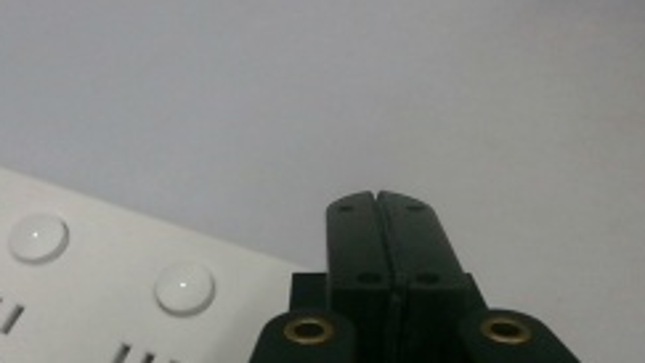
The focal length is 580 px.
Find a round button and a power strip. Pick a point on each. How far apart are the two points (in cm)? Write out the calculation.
Round button: pixel (184, 287), depth ≈ 14.7 cm
Power strip: pixel (1, 306), depth ≈ 14.3 cm
Difference across the image ≈ 4.5 cm
Depth difference = 14.7 − 14.3 = 0.4 cm
Distance = √(difference across the image² + depth difference²) = √(4.5² + 0.4²) = 4.5 cm
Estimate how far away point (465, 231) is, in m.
0.196
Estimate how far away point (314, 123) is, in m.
0.215
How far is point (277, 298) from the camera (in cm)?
14.8
